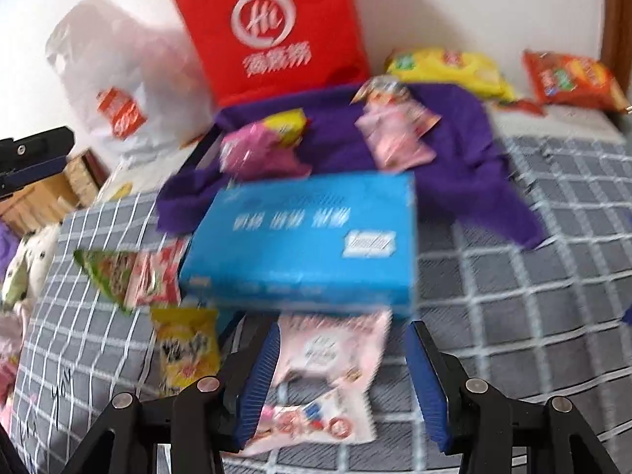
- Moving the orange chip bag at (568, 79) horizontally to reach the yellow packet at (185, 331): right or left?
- left
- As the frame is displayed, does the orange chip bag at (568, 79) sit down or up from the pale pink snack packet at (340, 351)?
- up
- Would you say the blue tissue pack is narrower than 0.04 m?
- no
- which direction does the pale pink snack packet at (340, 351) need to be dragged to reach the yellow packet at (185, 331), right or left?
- left
